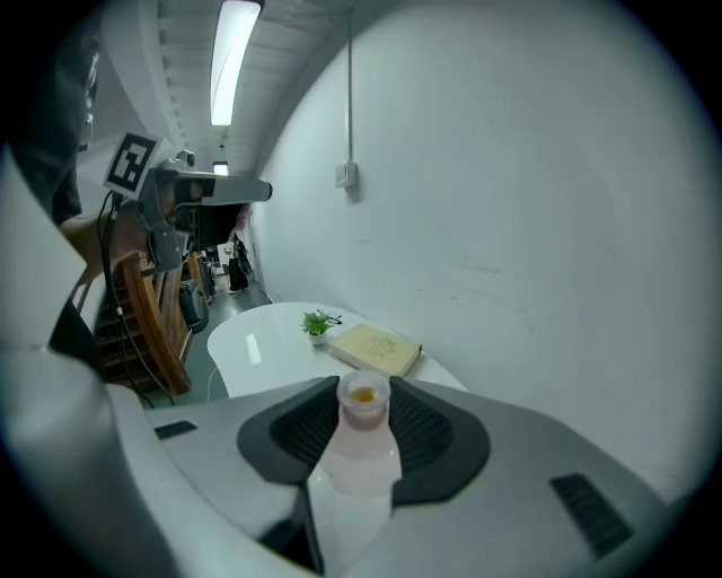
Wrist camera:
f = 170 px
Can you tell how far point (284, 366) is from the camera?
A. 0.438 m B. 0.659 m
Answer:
A
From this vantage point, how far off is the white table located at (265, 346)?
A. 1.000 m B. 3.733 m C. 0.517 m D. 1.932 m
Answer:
C
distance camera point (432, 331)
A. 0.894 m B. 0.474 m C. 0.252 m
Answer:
B
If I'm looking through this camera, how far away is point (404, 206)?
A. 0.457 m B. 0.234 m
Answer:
A
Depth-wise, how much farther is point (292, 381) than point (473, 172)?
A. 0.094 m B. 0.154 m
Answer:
A
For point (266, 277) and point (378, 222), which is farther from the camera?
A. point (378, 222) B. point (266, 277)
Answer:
B
